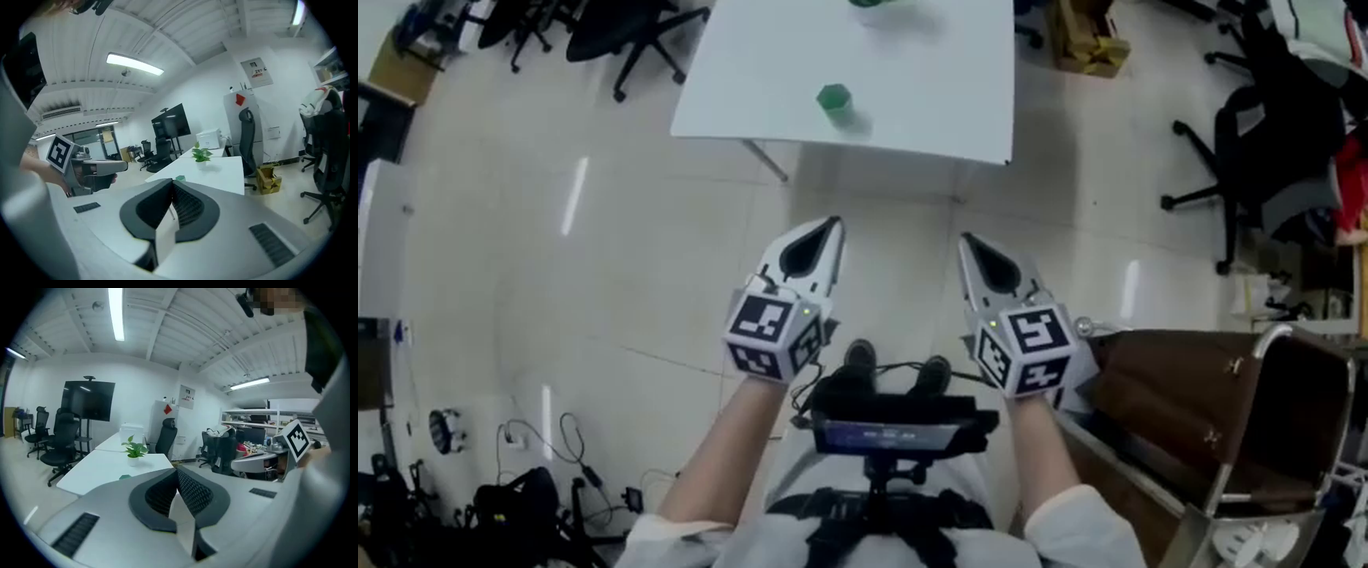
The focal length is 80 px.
**Question:** What's the camera depth reading for the surface at [224, 399], in metres?
**Answer:** 3.01

**Question:** Give me the depth of the surface at [206, 413]. In metres, please.
**Answer:** 2.58

**Question:** Using depth, how far is the surface at [136, 364] from the surface at [154, 402], in metres?
**Answer:** 1.10

